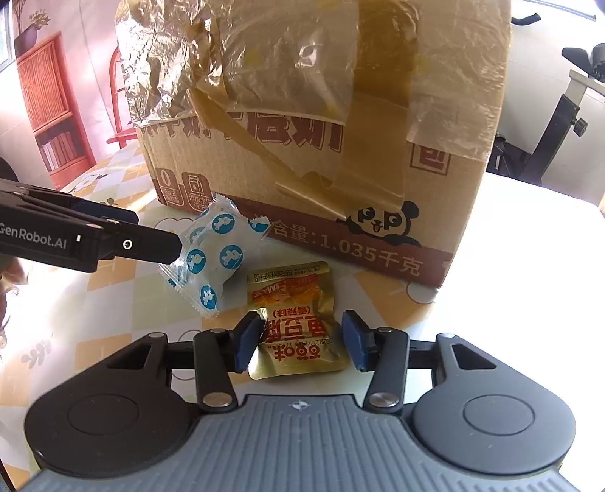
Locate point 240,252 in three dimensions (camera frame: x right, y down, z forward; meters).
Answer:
(-0.039, 0.002, 0.189)

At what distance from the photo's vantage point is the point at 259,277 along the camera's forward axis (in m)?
0.190

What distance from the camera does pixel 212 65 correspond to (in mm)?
142

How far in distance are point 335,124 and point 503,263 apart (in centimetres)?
17.9

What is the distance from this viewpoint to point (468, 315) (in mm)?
161

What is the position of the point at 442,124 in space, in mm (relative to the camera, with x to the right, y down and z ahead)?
(67, -58, 110)

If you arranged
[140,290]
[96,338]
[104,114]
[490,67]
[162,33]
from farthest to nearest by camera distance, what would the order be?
[104,114], [140,290], [96,338], [162,33], [490,67]

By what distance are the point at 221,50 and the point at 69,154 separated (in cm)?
90.0

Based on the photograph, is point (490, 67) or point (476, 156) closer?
point (490, 67)

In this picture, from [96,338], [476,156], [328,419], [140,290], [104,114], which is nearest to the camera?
[328,419]

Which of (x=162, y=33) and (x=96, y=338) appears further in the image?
(x=96, y=338)

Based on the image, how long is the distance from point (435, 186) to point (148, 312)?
0.668ft

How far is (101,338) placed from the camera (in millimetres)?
164

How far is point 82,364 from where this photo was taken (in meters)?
0.147

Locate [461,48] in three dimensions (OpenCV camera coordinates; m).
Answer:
(0.070, -0.086, 0.083)

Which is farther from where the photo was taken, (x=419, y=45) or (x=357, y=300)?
(x=357, y=300)

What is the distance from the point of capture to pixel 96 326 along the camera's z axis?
0.563ft

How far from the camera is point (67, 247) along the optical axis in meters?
0.087

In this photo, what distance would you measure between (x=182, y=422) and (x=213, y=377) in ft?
0.062

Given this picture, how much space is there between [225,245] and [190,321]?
5.7 centimetres

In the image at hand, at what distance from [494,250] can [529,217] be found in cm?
10.4

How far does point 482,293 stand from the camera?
0.172 meters

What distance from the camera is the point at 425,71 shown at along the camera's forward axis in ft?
0.323
